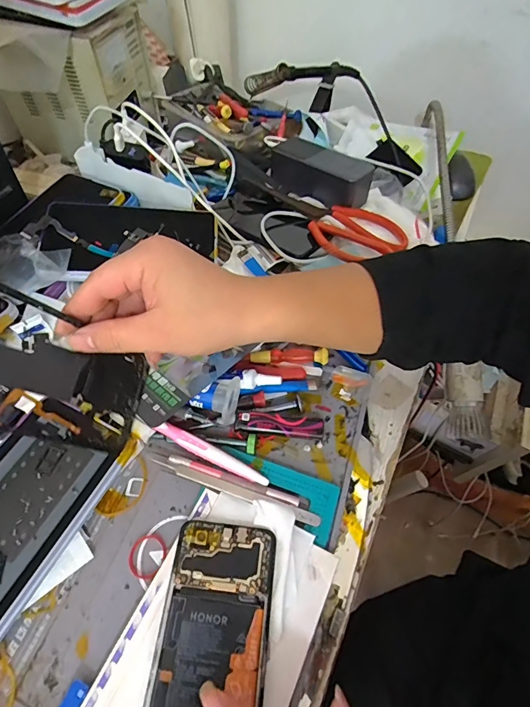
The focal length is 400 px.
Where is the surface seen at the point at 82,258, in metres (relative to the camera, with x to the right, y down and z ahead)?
(-0.200, -0.105, 0.429)

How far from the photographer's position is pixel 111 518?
32.8 cm

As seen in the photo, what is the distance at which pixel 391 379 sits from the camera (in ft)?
1.33

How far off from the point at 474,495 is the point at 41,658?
853 mm

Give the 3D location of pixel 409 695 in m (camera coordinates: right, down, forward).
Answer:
(0.137, 0.325, 0.383)

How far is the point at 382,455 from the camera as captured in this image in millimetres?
364

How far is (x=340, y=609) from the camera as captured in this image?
0.978 ft

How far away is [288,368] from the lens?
1.318 feet

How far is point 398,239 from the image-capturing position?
0.47m

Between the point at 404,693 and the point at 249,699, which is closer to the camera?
the point at 249,699

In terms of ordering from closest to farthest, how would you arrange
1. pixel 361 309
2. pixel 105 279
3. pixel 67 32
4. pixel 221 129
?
pixel 105 279, pixel 361 309, pixel 67 32, pixel 221 129

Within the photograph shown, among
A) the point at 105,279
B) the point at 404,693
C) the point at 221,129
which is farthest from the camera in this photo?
the point at 221,129

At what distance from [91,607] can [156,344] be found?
208 mm

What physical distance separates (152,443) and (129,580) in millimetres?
109

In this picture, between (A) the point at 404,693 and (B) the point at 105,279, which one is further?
(A) the point at 404,693

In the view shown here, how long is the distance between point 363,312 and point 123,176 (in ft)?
1.18

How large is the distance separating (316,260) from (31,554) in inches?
14.67

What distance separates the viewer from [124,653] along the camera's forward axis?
27.1cm

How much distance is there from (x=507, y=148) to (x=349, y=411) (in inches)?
32.39

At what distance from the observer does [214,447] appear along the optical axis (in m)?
0.34

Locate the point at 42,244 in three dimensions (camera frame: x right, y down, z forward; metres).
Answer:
(-0.237, -0.116, 0.415)

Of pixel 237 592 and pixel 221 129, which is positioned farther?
pixel 221 129

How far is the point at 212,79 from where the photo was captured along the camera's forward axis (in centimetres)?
63.6
